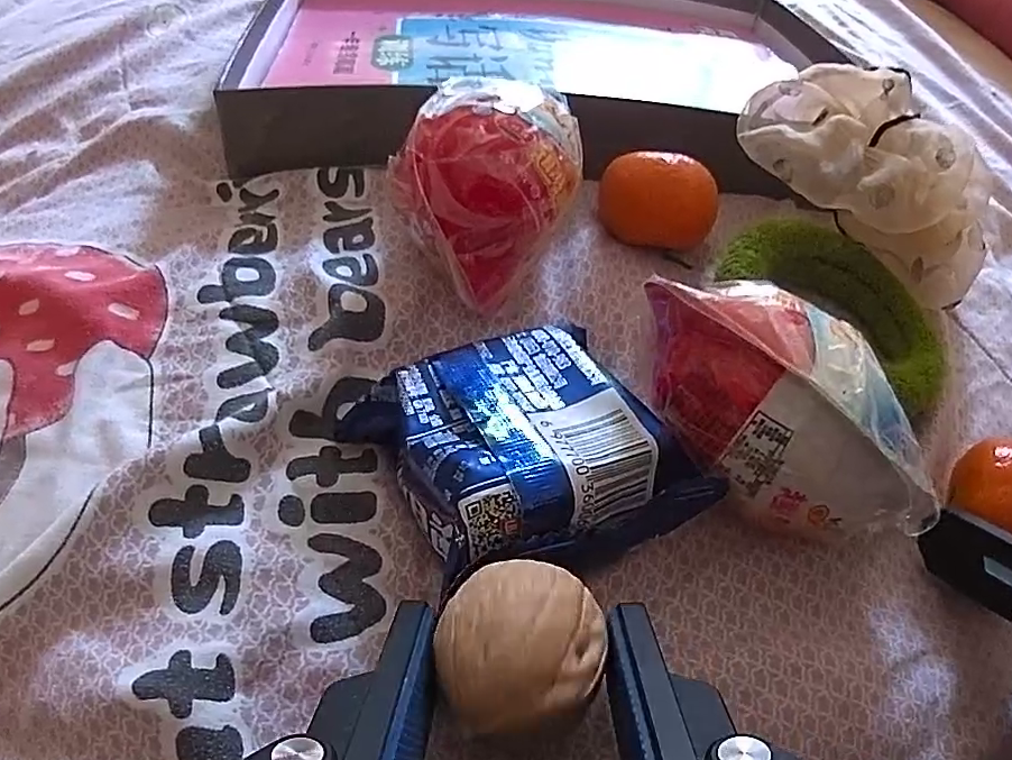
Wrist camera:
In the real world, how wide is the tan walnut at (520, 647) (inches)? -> 1 inch.
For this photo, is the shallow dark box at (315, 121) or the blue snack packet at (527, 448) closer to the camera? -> The blue snack packet.
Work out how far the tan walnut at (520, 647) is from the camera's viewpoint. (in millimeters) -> 102 millimeters.
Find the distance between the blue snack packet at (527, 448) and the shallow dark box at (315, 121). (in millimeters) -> 149 millimeters.
